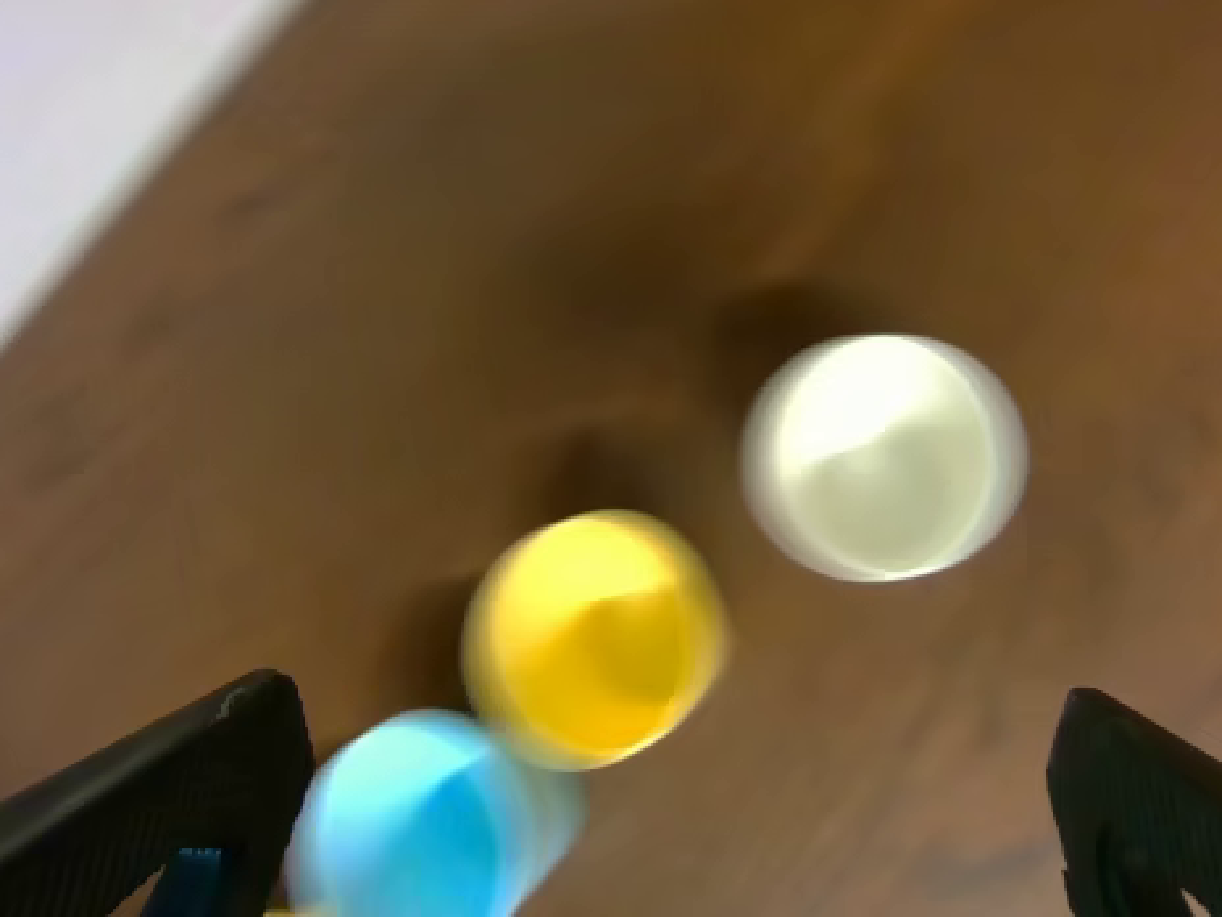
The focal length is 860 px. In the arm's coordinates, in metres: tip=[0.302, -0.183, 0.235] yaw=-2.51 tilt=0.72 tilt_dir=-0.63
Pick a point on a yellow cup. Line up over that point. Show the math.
Yellow cup: at (596, 636)
Going straight down, the gripper lands at: (834, 687)
Gap right in the image ≈ -0.077 m
Gap up in the image ≈ 0.019 m
Image right, in the arm's axes = (cos(yaw), sin(yaw)) = (cos(-2.51), sin(-2.51)) = (-0.807, -0.590)
Image up, in the arm's axes = (-sin(yaw), cos(yaw)) = (0.590, -0.807)
Move = gap right × image right + gap up × image up = -0.077 × (-0.807, -0.590) + 0.019 × (0.590, -0.807) = (0.073, 0.030) m
Target = tip + move = (0.302, -0.183) + (0.073, 0.030) = (0.375, -0.153) m
Length of the move = √(0.073² + 0.030²) = 0.079 m
Lined up to begin with (within 0.02 m)? 0.079 ≥ 0.02, so no
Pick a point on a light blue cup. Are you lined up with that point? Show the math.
Light blue cup: at (438, 826)
Going straight down, the gripper lands at: (834, 687)
Gap right in the image ≈ -0.128 m
Gap up in the image ≈ -0.044 m
Image right, in the arm's axes = (cos(yaw), sin(yaw)) = (cos(-2.51), sin(-2.51)) = (-0.807, -0.590)
Image up, in the arm's axes = (-sin(yaw), cos(yaw)) = (0.590, -0.807)
Move = gap right × image right + gap up × image up = -0.128 × (-0.807, -0.590) + (-0.044) × (0.590, -0.807) = (0.077, 0.111) m
Target = tip + move = (0.302, -0.183) + (0.077, 0.111) = (0.379, -0.072) m
Length of the move = √(0.077² + 0.111²) = 0.135 m
Lined up (within 0.02 m)? 0.135 ≥ 0.02, so no
